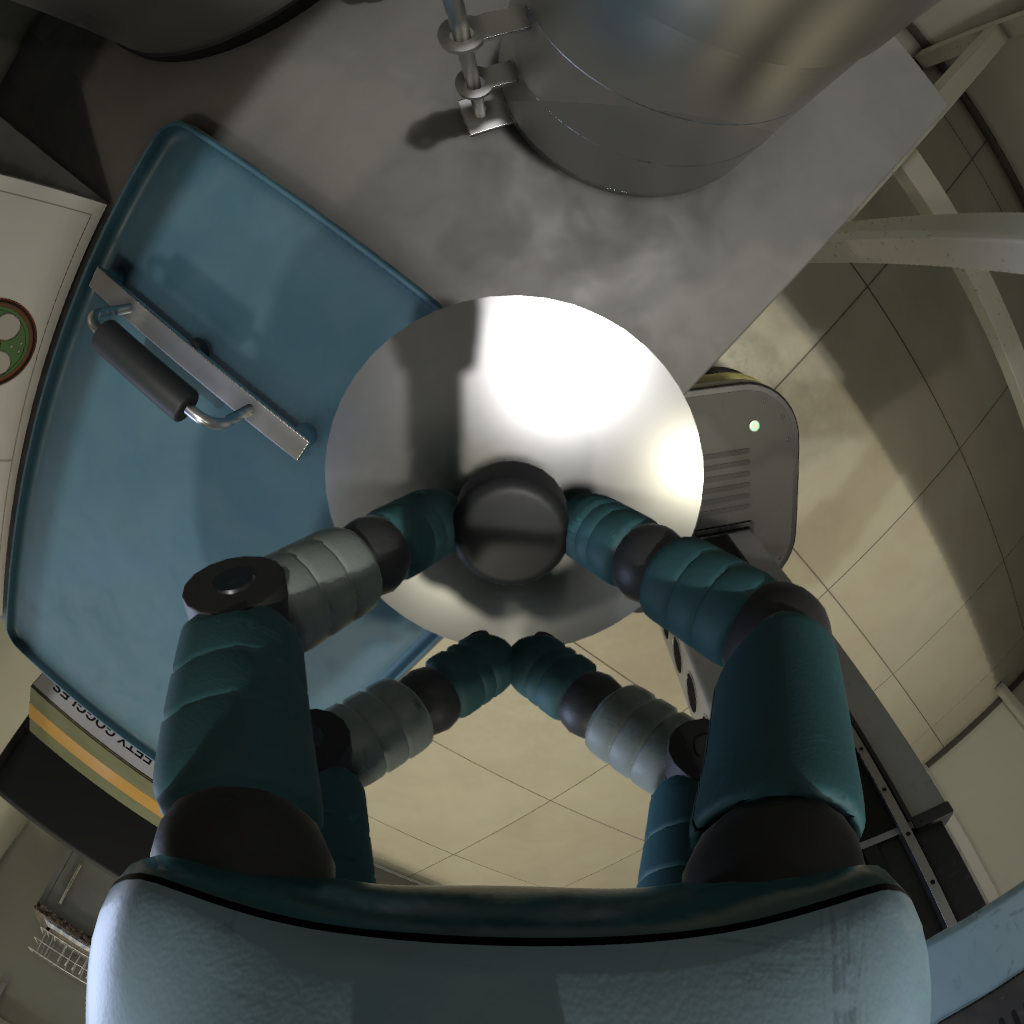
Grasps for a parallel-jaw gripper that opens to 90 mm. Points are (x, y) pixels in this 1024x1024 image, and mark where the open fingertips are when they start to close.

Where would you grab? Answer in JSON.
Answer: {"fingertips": [[147, 406], [191, 306]]}

